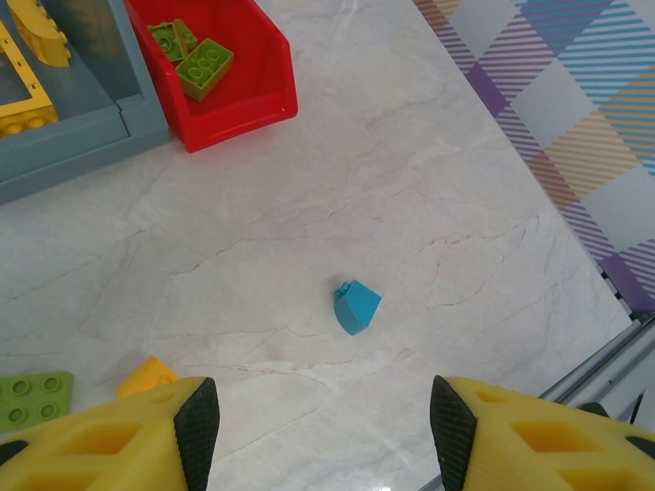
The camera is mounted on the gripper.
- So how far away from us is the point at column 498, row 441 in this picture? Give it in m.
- 0.061 m
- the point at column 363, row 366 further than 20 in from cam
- No
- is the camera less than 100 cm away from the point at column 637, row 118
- Yes
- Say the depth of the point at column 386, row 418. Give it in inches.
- 13.0 in
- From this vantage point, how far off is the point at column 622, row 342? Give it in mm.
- 458 mm
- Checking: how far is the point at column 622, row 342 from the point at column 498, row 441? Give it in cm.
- 51.6 cm
